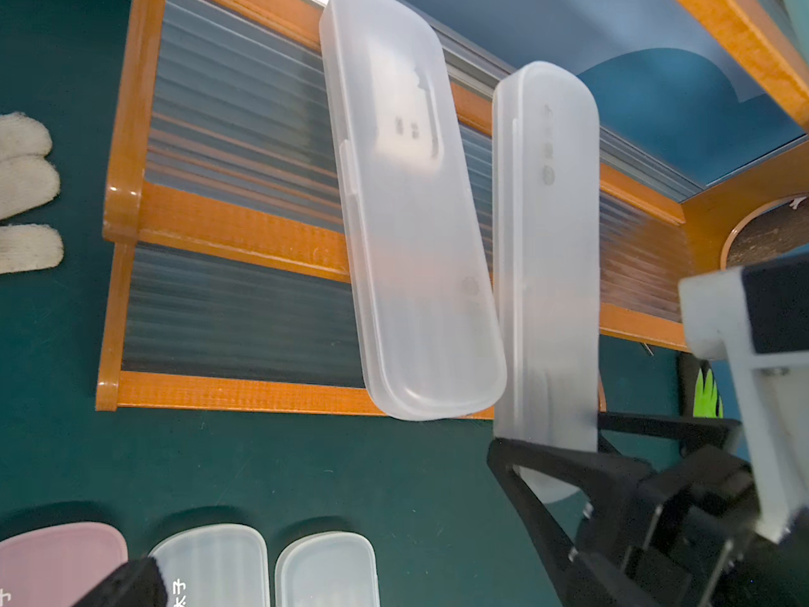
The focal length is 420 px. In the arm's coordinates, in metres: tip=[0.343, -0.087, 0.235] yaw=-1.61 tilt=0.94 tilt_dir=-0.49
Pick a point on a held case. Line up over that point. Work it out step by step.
Held case: pixel (545, 280)
Spot straight below the gripper: (194, 515)
Gap right in the picture ≈ 0.133 m
Gap up in the picture ≈ 0.110 m
Picture right, in the arm's axes = (cos(yaw), sin(yaw)) = (cos(-1.61), sin(-1.61)) = (-0.039, -0.999)
Picture up, in the arm's axes = (-sin(yaw), cos(yaw)) = (0.999, -0.039)
Move = gap right · picture right + gap up · picture up = 0.133 · (-0.039, -0.999) + 0.110 · (0.999, -0.039) = (0.105, -0.137) m
New position = tip + move = (0.343, -0.087) + (0.105, -0.137) = (0.448, -0.224) m
Length of the move = √(0.105² + (-0.137)²) = 0.173 m
Lined up before moving (within 0.02 m)? 0.173 ≥ 0.02, so no
